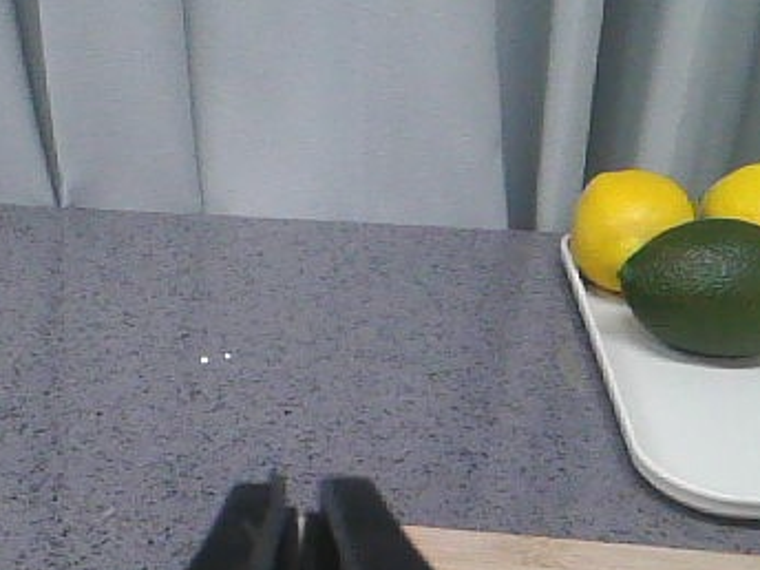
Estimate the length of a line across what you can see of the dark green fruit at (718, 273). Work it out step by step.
Real span ≈ 6.4 cm
Edges: (718, 219), (718, 356)
Span in the image = 356 - 219 = 137 px
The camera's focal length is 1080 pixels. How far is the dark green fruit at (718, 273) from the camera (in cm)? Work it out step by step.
Distance = focal length · real span / span in the image = 1080 · 6.4 / 137 = 50.5 cm
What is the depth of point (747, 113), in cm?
68.5
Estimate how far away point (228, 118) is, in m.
0.653
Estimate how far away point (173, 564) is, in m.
0.385
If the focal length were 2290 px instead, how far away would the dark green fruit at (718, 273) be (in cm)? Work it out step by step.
Distance = focal length · real span / span in the image = 2290 · 6.4 / 137 = 107.0 cm
